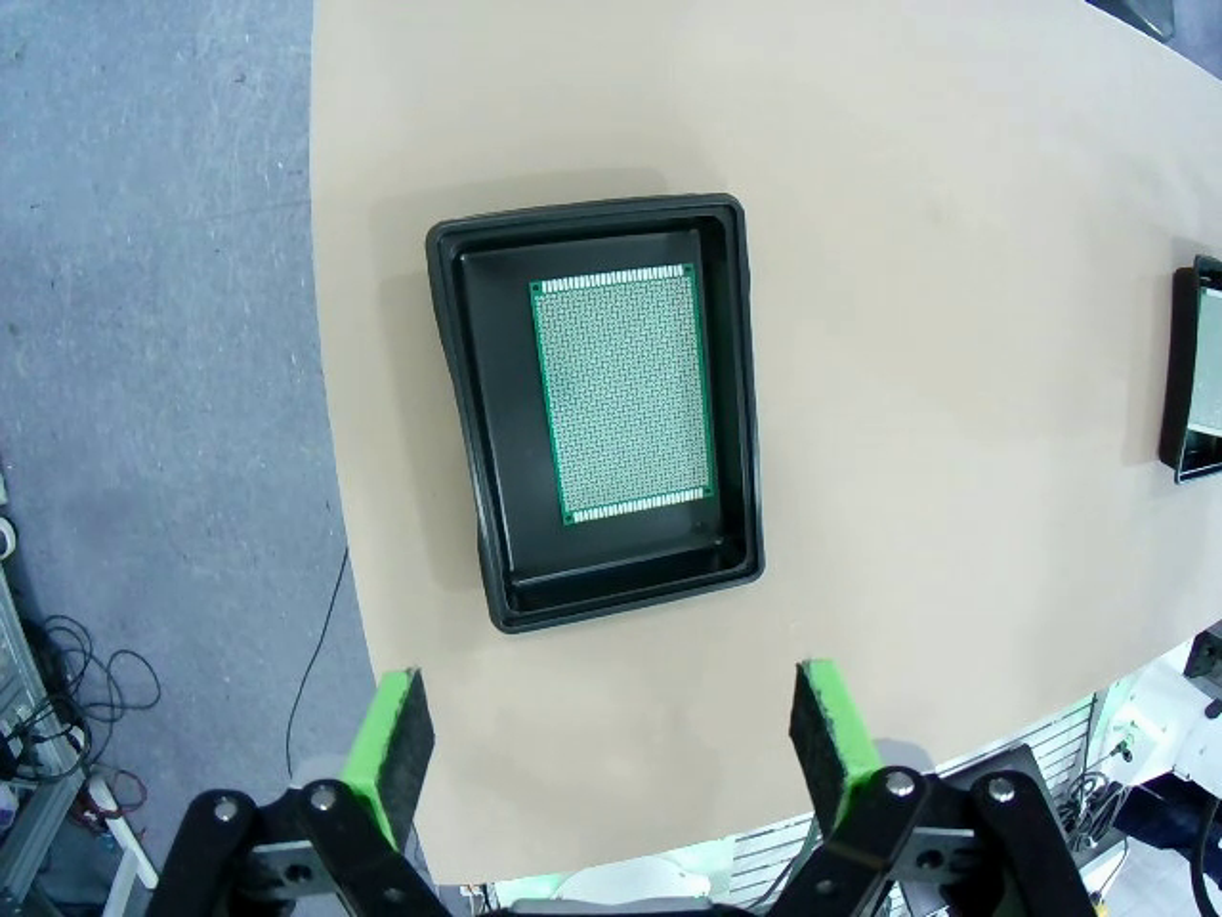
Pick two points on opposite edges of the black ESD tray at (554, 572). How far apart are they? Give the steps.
True size ≈ 13.2 cm
Edge pixels: (463, 429), (752, 387)
Size in pixels = sqrt((752 - 463)^2 + (429 - 387)^2) = 292 px
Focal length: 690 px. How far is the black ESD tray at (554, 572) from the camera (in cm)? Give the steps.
Distance from the camera = focal length * true size / size in pixels = 690 * 13.2 / 292 = 31.2 cm
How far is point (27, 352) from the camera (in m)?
0.941
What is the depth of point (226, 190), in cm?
97.0
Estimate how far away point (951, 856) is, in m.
0.088
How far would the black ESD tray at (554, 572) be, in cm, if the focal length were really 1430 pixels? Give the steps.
Distance from the camera = focal length * true size / size in pixels = 1430 * 13.2 / 292 = 64.6 cm
